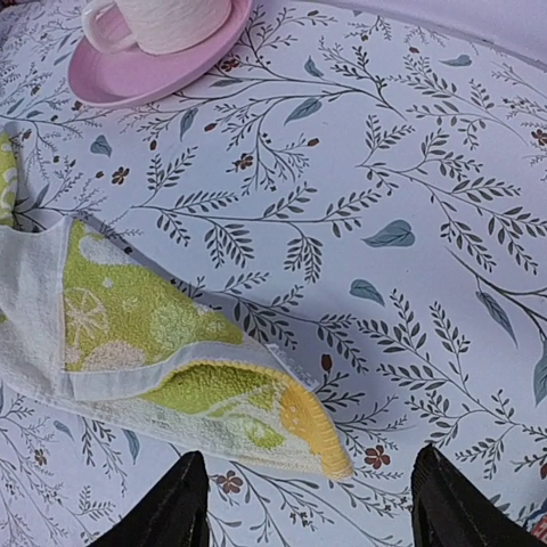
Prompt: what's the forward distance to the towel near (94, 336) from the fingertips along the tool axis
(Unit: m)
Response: 0.132 m

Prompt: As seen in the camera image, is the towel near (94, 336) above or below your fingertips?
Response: Above

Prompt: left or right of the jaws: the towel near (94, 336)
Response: Left

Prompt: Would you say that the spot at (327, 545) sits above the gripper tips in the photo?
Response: No

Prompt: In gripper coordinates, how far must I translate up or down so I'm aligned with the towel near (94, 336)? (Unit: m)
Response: 0.053 m down

